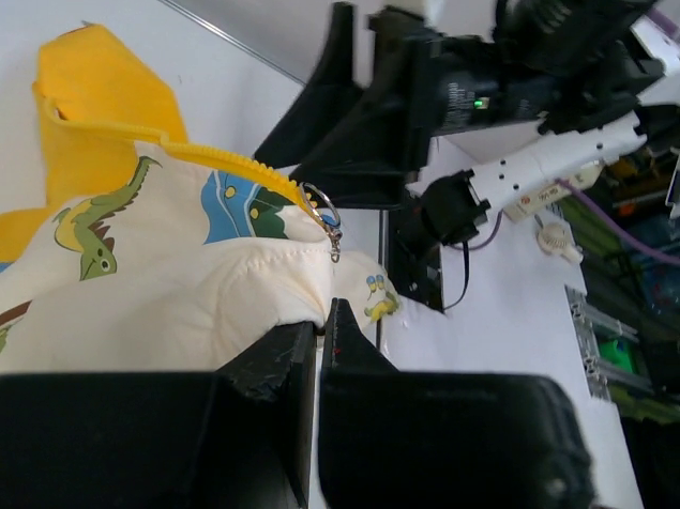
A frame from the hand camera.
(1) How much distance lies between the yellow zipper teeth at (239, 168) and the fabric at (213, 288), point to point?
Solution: About 50 millimetres.
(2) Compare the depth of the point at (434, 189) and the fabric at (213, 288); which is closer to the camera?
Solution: The fabric at (213, 288).
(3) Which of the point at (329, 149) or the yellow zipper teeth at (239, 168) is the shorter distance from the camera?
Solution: The yellow zipper teeth at (239, 168).
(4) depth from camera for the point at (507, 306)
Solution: About 755 millimetres.
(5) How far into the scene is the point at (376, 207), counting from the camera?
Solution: About 267 millimetres.
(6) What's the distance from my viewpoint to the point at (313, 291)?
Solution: About 124 millimetres.
